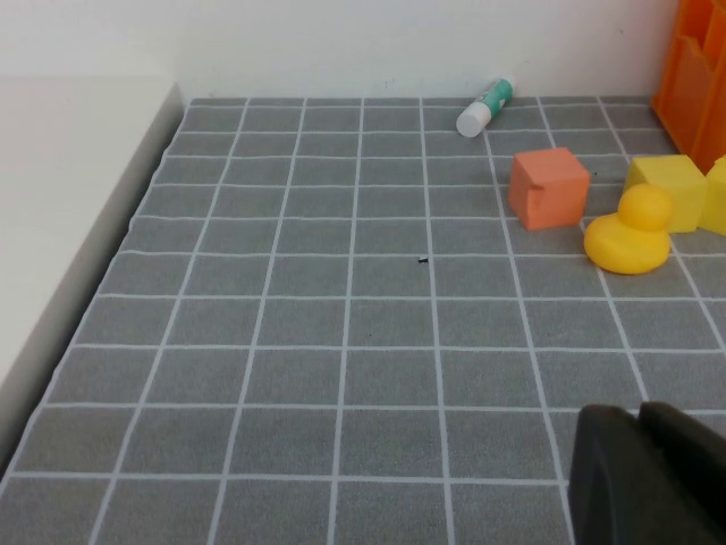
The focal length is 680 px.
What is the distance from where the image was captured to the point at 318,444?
33.2 cm

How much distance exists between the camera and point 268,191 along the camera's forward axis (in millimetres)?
513

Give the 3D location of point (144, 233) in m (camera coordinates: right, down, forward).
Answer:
(-0.148, -0.033, 0.475)

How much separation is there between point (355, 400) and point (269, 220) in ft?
0.581

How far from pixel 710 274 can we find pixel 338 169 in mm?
270

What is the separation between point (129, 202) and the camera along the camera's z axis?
0.519 m

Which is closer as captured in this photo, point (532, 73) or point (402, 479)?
point (402, 479)

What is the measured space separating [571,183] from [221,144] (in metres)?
0.287

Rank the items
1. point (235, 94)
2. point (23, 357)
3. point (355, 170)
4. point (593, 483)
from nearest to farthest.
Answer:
point (593, 483) < point (23, 357) < point (355, 170) < point (235, 94)

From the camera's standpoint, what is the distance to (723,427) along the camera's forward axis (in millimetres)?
330

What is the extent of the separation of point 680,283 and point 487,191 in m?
0.148

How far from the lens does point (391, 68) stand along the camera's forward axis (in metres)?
0.615

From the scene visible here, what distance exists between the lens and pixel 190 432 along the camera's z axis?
0.340 meters

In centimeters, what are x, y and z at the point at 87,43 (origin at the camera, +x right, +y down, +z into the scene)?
(-24.8, -21.8, 63.3)

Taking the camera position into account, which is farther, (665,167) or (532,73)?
(532,73)

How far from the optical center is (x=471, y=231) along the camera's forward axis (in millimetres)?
466

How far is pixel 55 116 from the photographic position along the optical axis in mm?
596

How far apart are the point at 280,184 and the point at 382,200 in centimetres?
8.1

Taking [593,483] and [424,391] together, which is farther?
[424,391]

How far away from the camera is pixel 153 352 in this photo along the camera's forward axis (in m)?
0.384

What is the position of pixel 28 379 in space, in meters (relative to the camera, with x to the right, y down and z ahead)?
(-0.181, 0.054, 0.380)

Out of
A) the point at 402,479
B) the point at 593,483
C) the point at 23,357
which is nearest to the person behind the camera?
the point at 593,483

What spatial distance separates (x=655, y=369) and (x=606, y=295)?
0.061 metres
